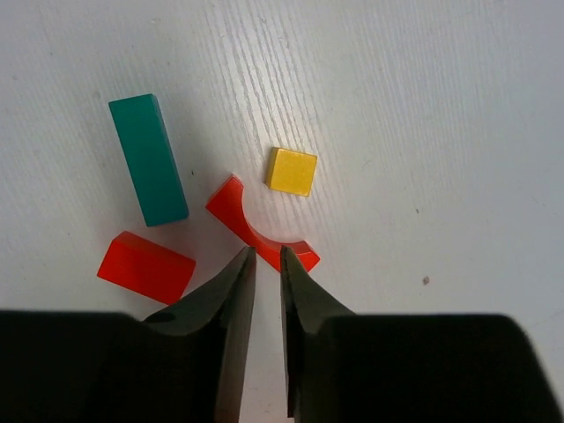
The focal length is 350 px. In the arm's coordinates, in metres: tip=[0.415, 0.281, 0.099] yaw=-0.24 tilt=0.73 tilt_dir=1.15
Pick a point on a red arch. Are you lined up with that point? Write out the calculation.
Red arch: pixel (233, 210)
Going straight down, the gripper lands at: (252, 220)
Error right in the picture ≈ -0.013 m
Error up in the picture ≈ 0.008 m
Picture right, in the arm's axes = (cos(yaw), sin(yaw)) = (cos(-0.24), sin(-0.24)) = (0.971, -0.238)
Picture up, in the arm's axes = (-sin(yaw), cos(yaw)) = (0.238, 0.971)
Move = error right × picture right + error up × picture up = -0.013 × (0.971, -0.238) + 0.008 × (0.238, 0.971) = (-0.011, 0.011) m
Target = tip + move = (0.415, 0.281) + (-0.011, 0.011) = (0.404, 0.292) m
Distance to move = √((-0.011)² + 0.011²) = 0.016 m
Lined up (within 0.02 m)? 0.016 < 0.02, so yes
